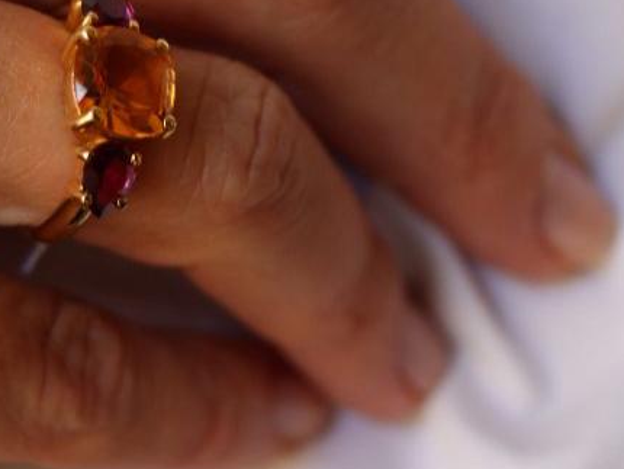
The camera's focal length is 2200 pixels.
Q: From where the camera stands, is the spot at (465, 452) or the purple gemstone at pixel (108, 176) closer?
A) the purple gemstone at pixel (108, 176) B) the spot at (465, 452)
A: A)
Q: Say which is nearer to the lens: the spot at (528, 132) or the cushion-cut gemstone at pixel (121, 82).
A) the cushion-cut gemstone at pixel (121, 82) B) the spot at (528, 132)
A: A)
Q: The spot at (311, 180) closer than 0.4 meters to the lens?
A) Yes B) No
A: A)
